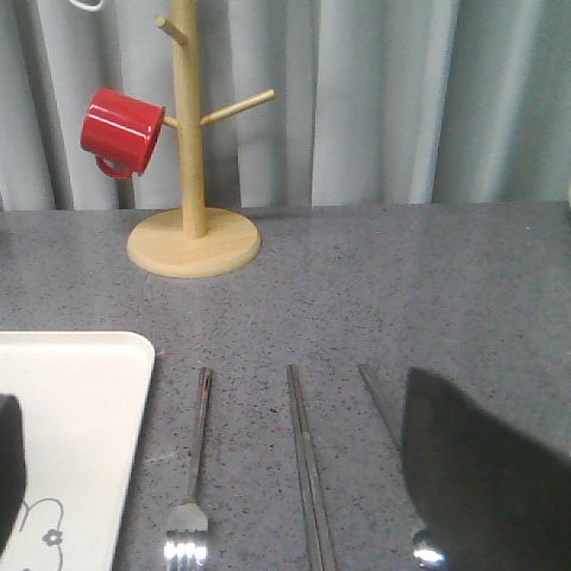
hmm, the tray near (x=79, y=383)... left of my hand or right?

left

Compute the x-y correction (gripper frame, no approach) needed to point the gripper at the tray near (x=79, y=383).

106 millimetres to the left, then 175 millimetres down.

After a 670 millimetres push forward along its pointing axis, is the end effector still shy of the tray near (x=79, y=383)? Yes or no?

No.

